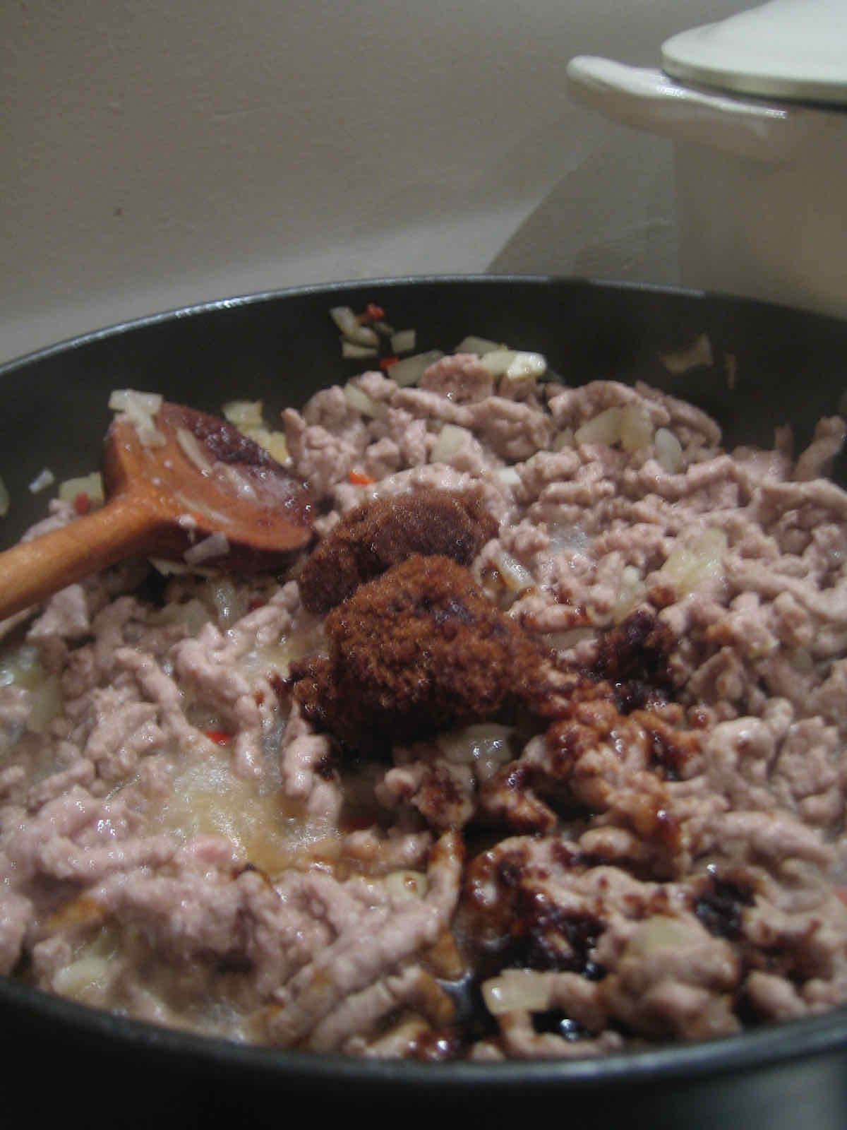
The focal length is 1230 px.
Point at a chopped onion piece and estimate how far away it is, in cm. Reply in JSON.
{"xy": [477, 744], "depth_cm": 30.8}
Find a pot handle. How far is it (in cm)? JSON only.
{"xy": [685, 110], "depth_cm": 34.9}
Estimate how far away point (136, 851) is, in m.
0.289
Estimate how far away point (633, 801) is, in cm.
28.2
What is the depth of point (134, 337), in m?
0.381
